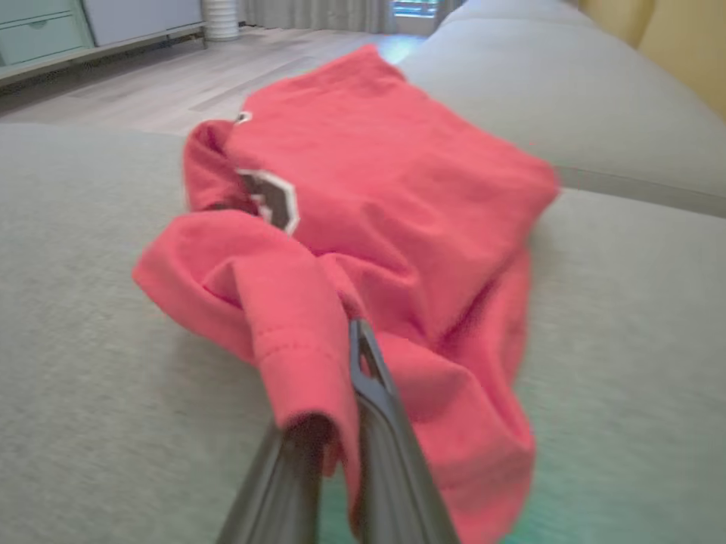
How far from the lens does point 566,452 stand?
0.393 feet

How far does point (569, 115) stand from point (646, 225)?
28.6 cm

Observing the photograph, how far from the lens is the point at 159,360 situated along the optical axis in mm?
138

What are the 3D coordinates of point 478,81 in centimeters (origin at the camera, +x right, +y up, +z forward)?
(16.6, 27.5, 57.2)

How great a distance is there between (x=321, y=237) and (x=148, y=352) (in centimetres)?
8.3

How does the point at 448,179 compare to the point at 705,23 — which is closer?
the point at 448,179

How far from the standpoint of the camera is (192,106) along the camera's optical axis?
1.63 meters

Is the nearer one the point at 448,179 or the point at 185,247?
the point at 185,247

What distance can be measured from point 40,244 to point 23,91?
2438 millimetres

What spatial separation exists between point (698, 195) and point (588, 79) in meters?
0.30

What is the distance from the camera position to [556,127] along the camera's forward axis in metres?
0.46

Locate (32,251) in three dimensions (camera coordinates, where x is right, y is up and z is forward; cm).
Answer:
(-18.0, 1.2, 18.9)

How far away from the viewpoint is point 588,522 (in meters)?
0.10

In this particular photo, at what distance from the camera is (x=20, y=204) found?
229mm

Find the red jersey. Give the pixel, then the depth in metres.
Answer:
(381, 173), 0.162 metres

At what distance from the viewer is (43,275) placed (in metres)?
0.17

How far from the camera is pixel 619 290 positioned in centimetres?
18.6

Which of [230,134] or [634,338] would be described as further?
[230,134]
